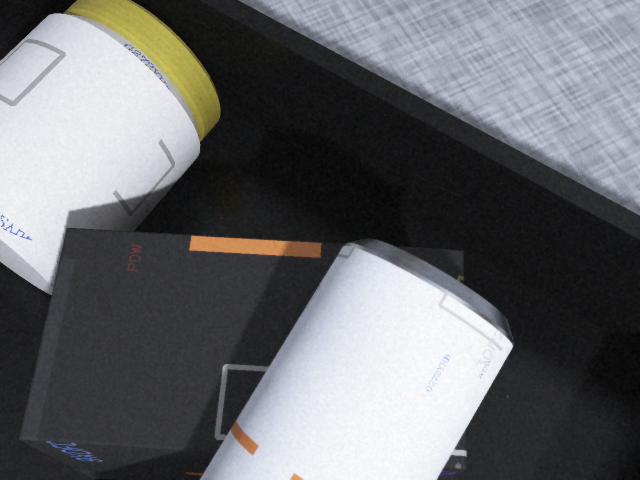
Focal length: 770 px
Distance of the jar at (93, 128) from the lens?
A. 18.5 centimetres
B. 12.6 centimetres
C. 27.3 centimetres
Answer:
C.
Quick one: depth of point (473, 160)?
A. 6.6 centimetres
B. 27.5 centimetres
C. 13.5 centimetres
D. 3.2 centimetres
Answer:
B.
Can you see whether point (300, 18) or point (538, 294) is farther from the camera?
A. point (300, 18)
B. point (538, 294)
Answer:
A.
What is the distance between the camera and point (123, 102)?
A. 7.1 centimetres
B. 27.9 centimetres
C. 14.1 centimetres
Answer:
B.
What is the distance between the camera and point (68, 476)?
A. 29.3 centimetres
B. 104.4 centimetres
C. 55.4 centimetres
D. 15.6 centimetres
Answer:
A.
I need to know: is point (114, 387) nearer the camera than point (437, 129) is?
A. No
B. Yes
Answer:
B.
how far is point (538, 294) from the jar at (93, 128) in real life
A. 7.0 centimetres
B. 11.5 centimetres
C. 18.9 centimetres
Answer:
C.
